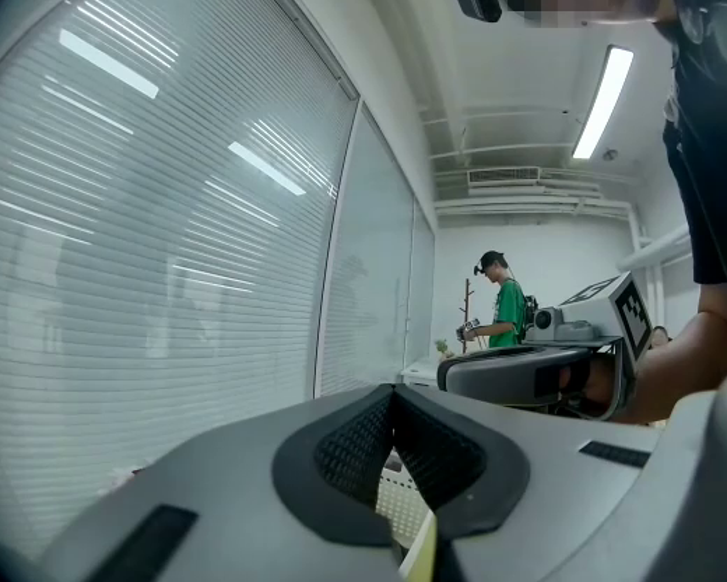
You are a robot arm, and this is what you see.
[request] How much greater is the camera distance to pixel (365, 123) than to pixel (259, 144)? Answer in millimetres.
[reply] About 506mm
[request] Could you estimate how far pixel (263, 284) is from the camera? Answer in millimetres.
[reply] About 623mm
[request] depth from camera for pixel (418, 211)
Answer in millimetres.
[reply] About 2050mm
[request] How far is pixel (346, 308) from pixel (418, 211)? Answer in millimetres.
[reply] About 1539mm
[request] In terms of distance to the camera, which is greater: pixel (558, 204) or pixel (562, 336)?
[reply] Pixel (558, 204)
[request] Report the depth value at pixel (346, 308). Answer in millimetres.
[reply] About 988mm
